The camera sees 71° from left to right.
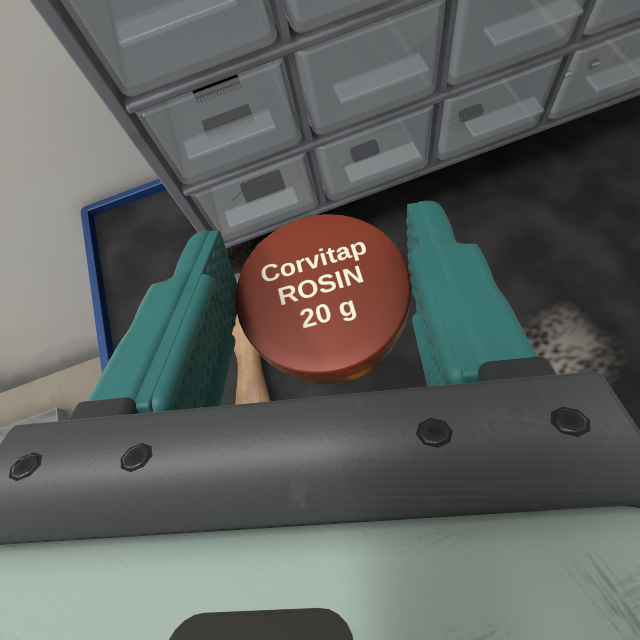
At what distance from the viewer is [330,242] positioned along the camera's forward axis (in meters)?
0.16

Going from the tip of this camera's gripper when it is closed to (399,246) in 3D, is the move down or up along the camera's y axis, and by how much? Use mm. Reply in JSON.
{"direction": "up", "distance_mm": 47}

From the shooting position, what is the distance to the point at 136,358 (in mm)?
98

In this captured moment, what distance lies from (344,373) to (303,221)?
5.8cm

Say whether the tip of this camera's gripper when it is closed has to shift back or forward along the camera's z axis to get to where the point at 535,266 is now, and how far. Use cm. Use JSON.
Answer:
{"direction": "forward", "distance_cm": 24.5}

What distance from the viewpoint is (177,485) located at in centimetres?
6.1

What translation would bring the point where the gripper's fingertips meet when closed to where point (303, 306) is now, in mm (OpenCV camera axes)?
(-5, 18, -3)

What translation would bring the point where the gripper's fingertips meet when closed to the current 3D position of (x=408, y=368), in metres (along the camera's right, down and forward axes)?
(0.076, 0.064, 0.228)

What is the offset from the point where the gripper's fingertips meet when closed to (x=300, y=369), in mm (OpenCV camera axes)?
(-5, 38, -12)

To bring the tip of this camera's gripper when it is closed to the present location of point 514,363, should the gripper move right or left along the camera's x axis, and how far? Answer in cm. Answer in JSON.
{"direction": "right", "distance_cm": 3.5}

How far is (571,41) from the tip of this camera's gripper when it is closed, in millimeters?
286

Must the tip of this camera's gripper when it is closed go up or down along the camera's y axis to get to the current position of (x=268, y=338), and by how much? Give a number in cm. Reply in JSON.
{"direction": "down", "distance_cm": 2.9}

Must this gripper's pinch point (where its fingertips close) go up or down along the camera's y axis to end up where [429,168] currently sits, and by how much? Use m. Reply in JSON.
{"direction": "up", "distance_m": 0.104}

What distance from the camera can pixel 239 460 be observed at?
2.45 inches

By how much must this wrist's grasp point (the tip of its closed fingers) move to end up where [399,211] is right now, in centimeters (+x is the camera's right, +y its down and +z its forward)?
(7.9, -8.4, 28.6)

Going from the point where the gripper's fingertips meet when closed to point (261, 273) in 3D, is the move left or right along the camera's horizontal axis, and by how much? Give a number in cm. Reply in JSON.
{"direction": "left", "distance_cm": 2.0}

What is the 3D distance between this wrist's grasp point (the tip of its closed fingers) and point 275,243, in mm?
18

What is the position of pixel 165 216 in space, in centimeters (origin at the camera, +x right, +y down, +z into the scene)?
(-16.6, -11.1, 47.8)

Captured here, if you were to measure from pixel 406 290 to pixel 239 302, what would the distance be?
0.06 metres

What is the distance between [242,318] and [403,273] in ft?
0.18
